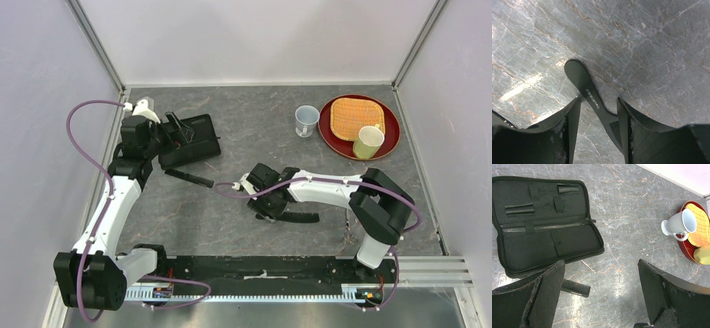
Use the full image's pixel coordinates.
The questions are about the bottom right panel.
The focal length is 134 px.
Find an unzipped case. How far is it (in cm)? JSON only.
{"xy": [543, 225], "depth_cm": 31.2}
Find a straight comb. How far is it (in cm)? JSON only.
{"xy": [576, 287], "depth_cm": 33.6}
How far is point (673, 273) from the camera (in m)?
0.525
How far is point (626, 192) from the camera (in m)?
0.467
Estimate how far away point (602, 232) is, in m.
0.396
